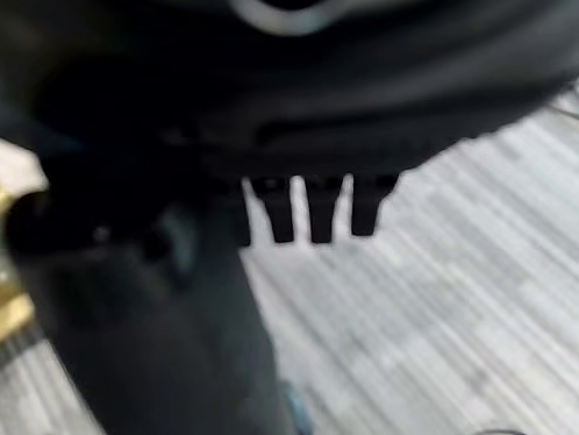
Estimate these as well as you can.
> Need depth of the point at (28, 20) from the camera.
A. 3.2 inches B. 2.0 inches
B. 2.0 inches
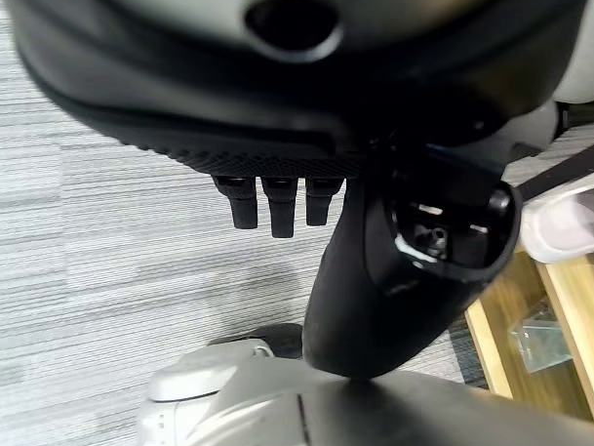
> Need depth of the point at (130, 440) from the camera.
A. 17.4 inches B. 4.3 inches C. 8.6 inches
A. 17.4 inches
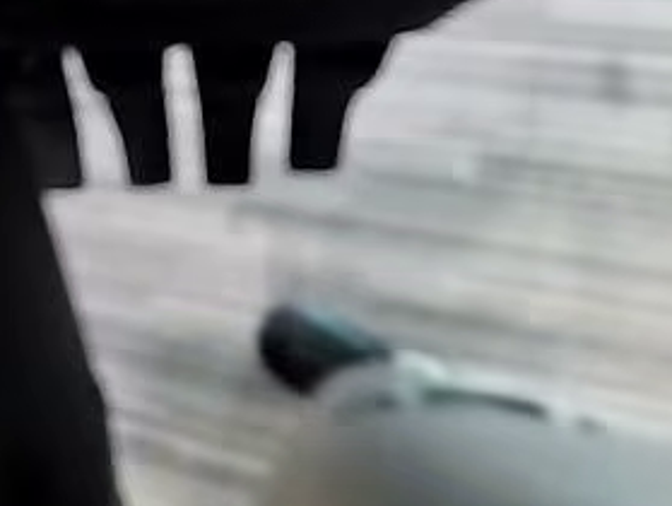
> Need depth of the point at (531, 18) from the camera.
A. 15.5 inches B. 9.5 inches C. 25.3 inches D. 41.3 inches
C. 25.3 inches
